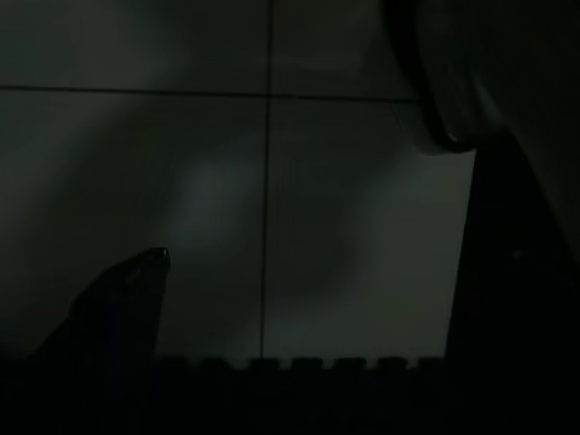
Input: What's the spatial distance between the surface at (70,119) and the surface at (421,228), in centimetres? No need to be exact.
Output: ~38 centimetres
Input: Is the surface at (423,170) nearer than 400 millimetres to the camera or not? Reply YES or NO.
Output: NO
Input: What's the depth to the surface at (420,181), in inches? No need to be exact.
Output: Around 23 inches.
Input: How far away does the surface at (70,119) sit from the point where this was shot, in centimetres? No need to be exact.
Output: I'd estimate 56 centimetres.
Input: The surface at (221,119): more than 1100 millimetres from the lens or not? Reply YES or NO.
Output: NO
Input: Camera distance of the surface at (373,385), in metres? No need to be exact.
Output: Depth: 0.65 metres.
